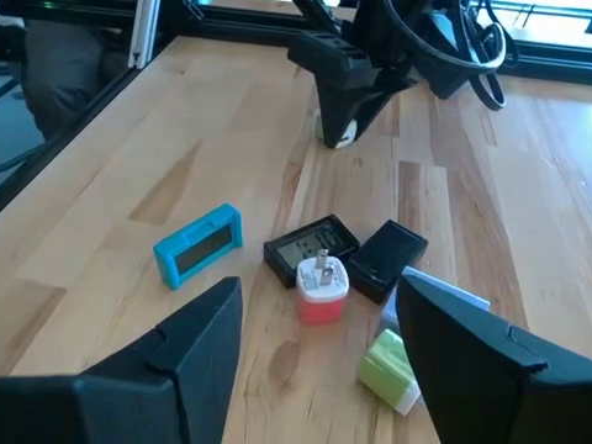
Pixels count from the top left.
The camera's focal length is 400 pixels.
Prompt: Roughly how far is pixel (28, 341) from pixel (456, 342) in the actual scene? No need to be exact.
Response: 262 mm.

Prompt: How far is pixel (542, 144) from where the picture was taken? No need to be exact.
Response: 419 mm.

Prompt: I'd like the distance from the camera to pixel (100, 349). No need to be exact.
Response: 242 mm.

